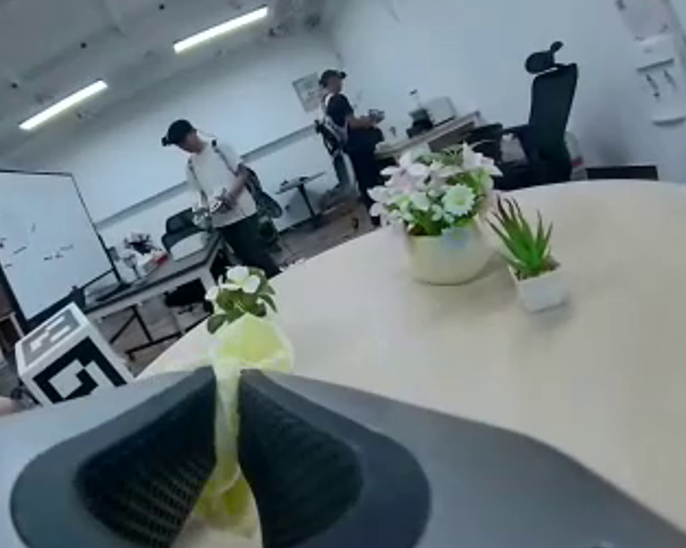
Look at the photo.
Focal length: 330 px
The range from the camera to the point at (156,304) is 352 centimetres.
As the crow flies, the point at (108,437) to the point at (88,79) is 535 centimetres.
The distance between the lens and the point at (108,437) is 6 centimetres.
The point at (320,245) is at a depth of 401 centimetres.
